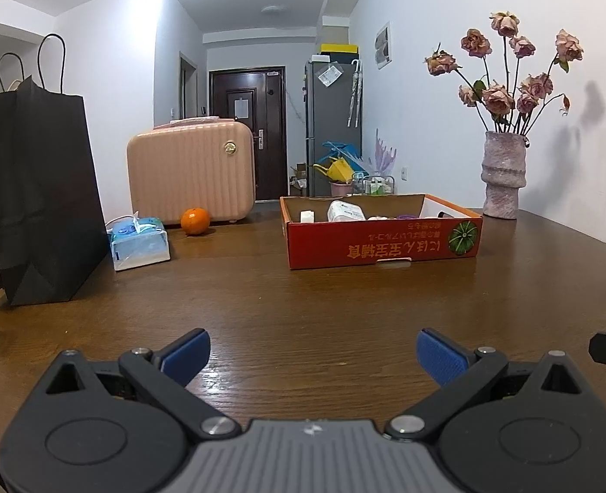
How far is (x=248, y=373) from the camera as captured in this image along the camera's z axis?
0.826ft

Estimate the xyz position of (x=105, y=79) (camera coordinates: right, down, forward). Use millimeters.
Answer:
(-1825, -1537, 2280)

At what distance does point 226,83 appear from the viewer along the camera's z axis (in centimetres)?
432.9

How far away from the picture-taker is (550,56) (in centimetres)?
62.2

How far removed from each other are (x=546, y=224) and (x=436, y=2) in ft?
4.340

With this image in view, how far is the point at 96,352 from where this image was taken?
26.6 cm

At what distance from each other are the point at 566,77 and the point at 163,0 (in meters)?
3.255

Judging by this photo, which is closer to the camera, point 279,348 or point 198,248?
point 279,348

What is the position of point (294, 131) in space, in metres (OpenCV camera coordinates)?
(-0.127, -1.701, 4.604)

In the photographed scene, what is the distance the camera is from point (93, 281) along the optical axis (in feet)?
1.401

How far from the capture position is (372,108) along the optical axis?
2642 millimetres

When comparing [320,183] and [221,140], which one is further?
[320,183]

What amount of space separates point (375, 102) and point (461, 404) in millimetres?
2835

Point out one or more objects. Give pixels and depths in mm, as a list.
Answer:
- pink case (190,170): 672 mm
- black paper bag (43,187): 332 mm
- brown wooden table (316,309): 353 mm
- white packet (344,211): 555 mm
- orange (195,221): 633 mm
- shallow red cardboard box (381,248): 462 mm

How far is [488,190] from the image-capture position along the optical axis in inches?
30.54

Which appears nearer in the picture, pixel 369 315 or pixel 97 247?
pixel 369 315

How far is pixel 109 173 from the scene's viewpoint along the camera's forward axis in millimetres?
2560

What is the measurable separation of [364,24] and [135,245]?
3095 mm
